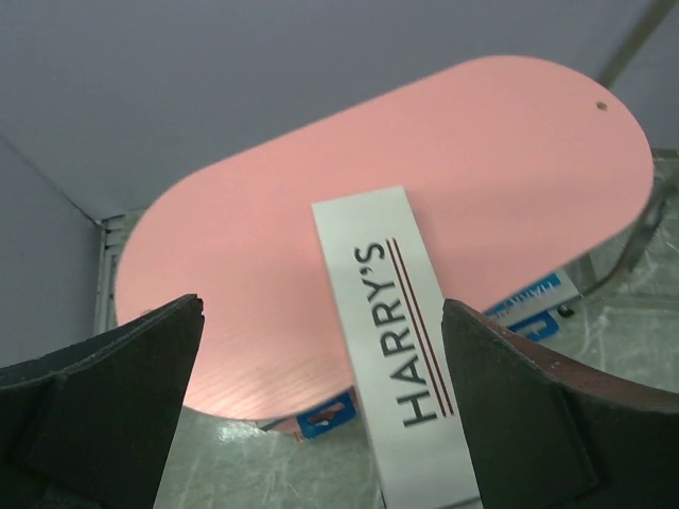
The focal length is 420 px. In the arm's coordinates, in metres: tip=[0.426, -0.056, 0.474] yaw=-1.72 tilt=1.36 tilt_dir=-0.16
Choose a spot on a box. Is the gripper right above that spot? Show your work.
Box: at (398, 350)
Spot straight below the gripper: (324, 366)
Gap right in the image ≈ 0.037 m
Gap up in the image ≈ 0.002 m
Image right, in the arm's axes = (cos(yaw), sin(yaw)) = (cos(-1.72), sin(-1.72)) = (-0.149, -0.989)
Image up, in the arm's axes = (-sin(yaw), cos(yaw)) = (0.989, -0.149)
Move = gap right × image right + gap up × image up = 0.037 × (-0.149, -0.989) + 0.002 × (0.989, -0.149) = (-0.004, -0.037) m
Goal = tip + move = (0.426, -0.056) + (-0.004, -0.037) = (0.422, -0.093) m
Length of the move = √((-0.004)² + (-0.037)²) = 0.037 m
Lined up (within 0.02 m)? 0.037 ≥ 0.02, so no
